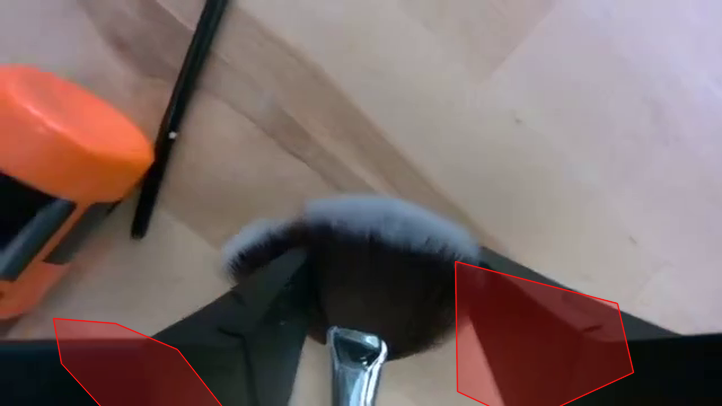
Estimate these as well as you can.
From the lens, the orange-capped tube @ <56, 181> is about 7.3 centimetres away.
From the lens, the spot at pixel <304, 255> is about 9.6 centimetres away.
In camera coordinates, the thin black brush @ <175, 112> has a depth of 9.6 centimetres.
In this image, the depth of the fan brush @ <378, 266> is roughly 9.5 centimetres.
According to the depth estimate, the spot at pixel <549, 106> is 10.5 centimetres from the camera.
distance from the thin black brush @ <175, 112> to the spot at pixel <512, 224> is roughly 10.0 centimetres
